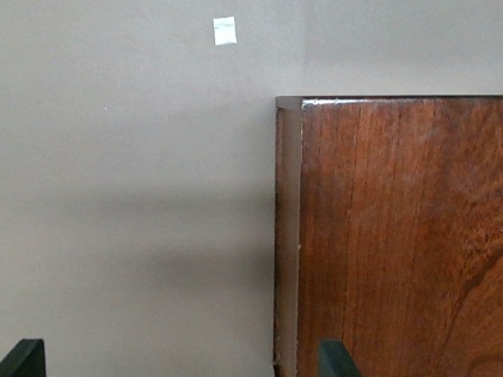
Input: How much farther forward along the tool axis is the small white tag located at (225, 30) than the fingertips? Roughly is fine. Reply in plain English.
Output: Measured along the approach axis, the fingertips are short of the small white tag located at (225, 30) by 38 centimetres.
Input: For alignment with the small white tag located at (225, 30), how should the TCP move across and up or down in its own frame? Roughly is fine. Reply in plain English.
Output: Pointing the fingers straight at the small white tag located at (225, 30) calls for a shift of 3 centimetres right and 20 centimetres up.
